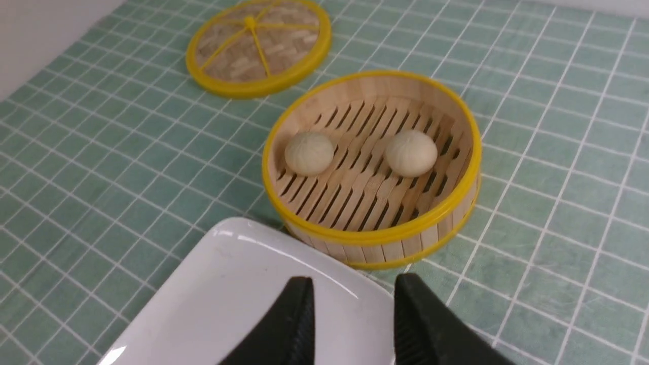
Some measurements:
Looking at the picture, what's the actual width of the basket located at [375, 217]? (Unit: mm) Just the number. 219
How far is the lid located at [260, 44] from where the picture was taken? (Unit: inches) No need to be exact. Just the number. 27
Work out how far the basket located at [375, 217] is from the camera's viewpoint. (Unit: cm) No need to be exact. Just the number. 47
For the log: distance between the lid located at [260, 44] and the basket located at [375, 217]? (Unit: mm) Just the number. 363
